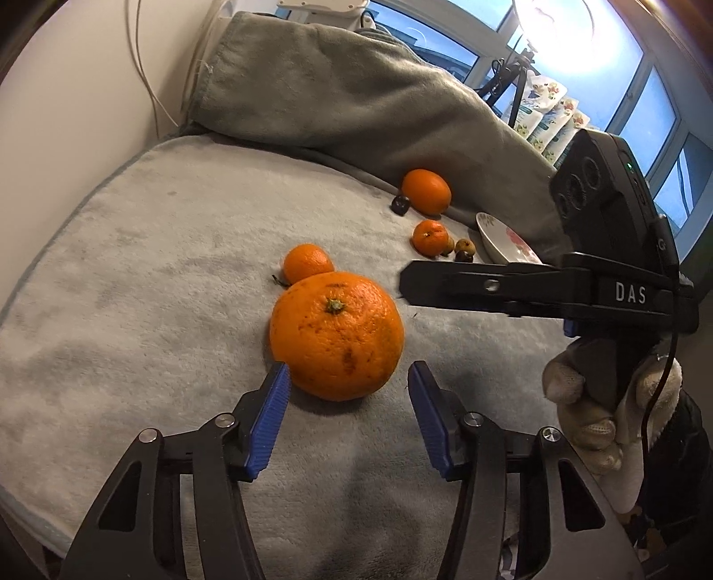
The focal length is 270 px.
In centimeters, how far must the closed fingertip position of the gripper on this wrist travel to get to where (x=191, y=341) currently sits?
8.8

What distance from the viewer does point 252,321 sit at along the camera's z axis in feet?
0.517

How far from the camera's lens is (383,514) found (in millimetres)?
108

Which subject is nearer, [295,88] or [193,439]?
[193,439]

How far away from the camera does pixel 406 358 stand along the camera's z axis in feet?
0.615

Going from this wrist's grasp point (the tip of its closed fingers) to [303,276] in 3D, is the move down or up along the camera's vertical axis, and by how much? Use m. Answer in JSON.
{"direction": "up", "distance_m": 0.048}

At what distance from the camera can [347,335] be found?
123mm

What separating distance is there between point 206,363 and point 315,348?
0.204 feet

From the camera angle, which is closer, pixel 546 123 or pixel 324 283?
pixel 324 283

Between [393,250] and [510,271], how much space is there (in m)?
0.198

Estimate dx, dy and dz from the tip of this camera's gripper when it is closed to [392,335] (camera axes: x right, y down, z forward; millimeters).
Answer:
(21, -15, 4)

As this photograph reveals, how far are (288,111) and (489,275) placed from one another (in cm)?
32.6

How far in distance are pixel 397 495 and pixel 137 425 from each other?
5.41 inches

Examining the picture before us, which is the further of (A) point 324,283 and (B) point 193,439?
(A) point 324,283

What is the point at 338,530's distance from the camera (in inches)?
3.79

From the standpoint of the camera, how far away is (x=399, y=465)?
13.2cm

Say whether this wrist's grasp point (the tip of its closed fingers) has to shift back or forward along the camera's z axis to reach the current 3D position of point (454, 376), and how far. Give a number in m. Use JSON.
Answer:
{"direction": "forward", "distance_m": 0.064}

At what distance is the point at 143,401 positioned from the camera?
0.320ft

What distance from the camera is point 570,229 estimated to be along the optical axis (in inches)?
5.57

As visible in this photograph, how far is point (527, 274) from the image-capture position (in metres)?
0.078

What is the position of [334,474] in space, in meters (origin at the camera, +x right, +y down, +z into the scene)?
(-0.008, 0.090, 0.117)

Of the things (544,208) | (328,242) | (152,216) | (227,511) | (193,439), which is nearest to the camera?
(227,511)

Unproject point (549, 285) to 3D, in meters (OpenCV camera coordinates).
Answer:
(0.063, -0.003, 0.071)

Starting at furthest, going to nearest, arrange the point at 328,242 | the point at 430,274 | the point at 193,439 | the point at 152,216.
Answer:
the point at 328,242 → the point at 152,216 → the point at 430,274 → the point at 193,439

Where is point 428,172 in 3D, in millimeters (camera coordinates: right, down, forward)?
(112, -181, 361)

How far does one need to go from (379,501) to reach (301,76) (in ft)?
1.367

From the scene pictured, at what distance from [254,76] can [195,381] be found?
0.343m
